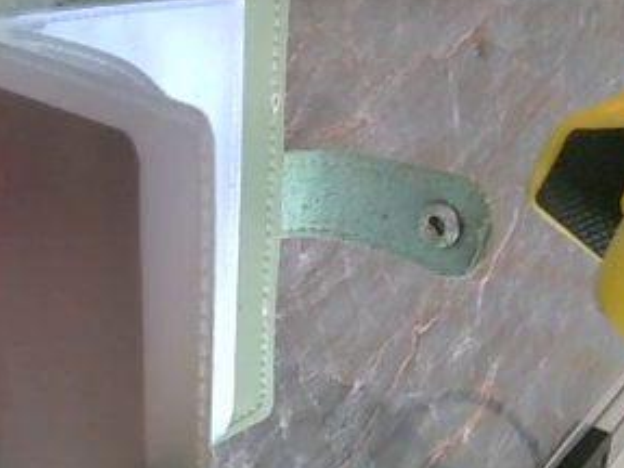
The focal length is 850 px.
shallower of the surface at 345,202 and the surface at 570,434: The surface at 345,202.
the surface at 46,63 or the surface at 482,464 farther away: The surface at 482,464.
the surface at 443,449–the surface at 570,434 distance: 0.18 m.
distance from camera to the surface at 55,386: 0.10 m.
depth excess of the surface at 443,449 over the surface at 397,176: 0.15 m.
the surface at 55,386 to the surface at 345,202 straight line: 0.10 m.
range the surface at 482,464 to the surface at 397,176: 0.22 m.
